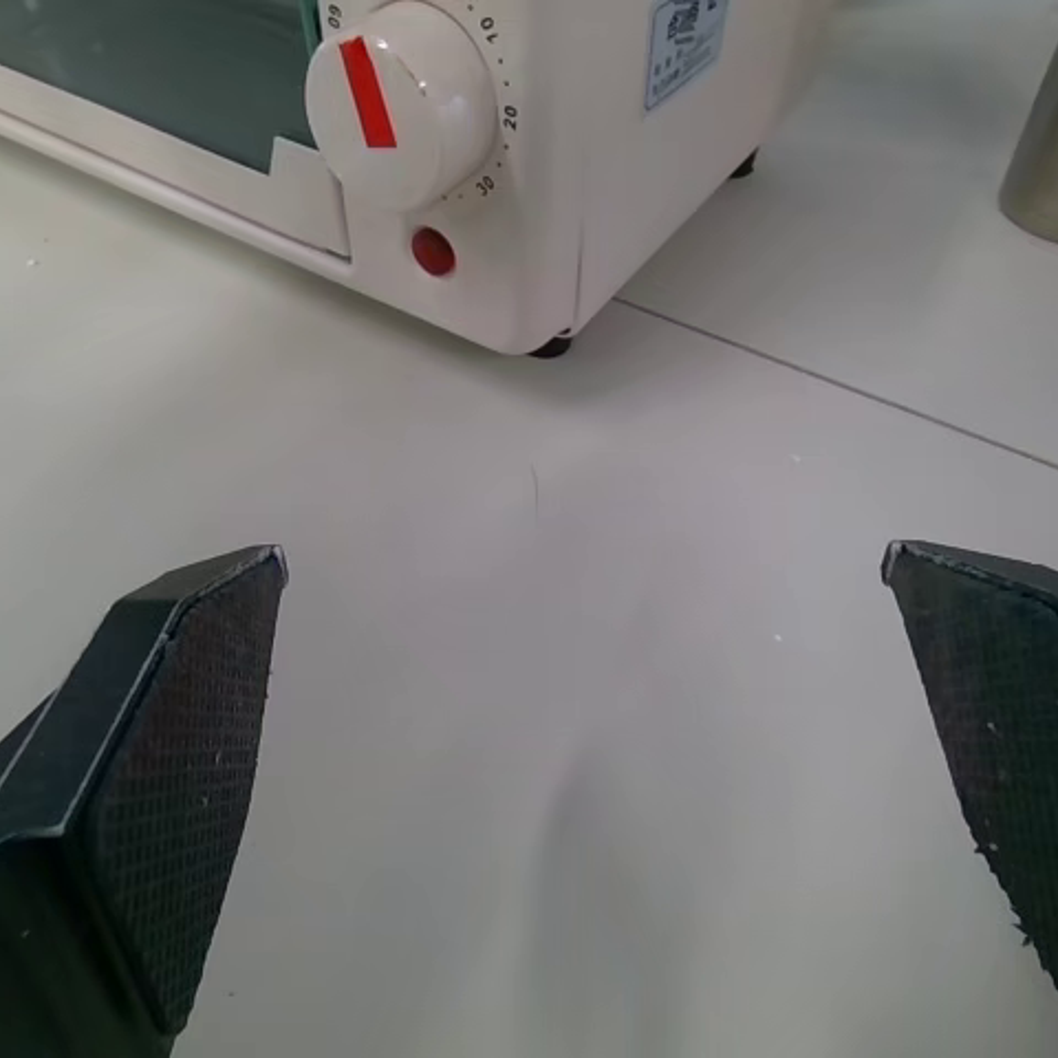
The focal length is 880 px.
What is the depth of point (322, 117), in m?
0.19
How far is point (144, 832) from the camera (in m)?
0.07
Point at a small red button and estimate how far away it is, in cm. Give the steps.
Location: (435, 252)
Opposite edges: (414, 233), (453, 272)
Apparent size = sqrt((453 - 414)^2 + (272 - 233)^2) = 55 px
Physical size: about 1.3 cm
Distance = focal length * physical size / apparent size = 880 * 1.3 / 55 = 20.8 cm
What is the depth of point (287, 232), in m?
0.24
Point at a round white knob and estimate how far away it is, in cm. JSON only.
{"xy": [397, 104], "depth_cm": 17.4}
